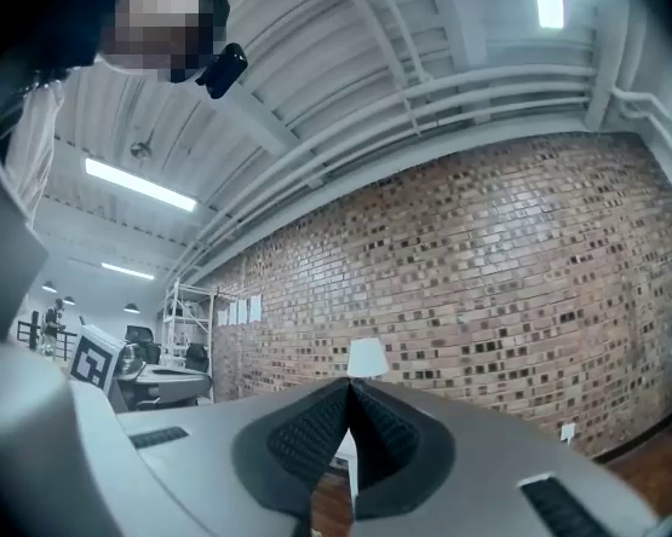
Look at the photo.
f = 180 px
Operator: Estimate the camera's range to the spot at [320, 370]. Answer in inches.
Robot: 47.4 inches
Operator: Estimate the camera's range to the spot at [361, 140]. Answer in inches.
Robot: 46.2 inches
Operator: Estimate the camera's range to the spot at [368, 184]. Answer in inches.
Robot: 56.3 inches
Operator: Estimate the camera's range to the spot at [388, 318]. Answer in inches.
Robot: 41.6 inches
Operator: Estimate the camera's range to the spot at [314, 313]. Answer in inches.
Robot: 54.2 inches
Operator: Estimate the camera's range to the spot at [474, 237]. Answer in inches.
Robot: 34.9 inches
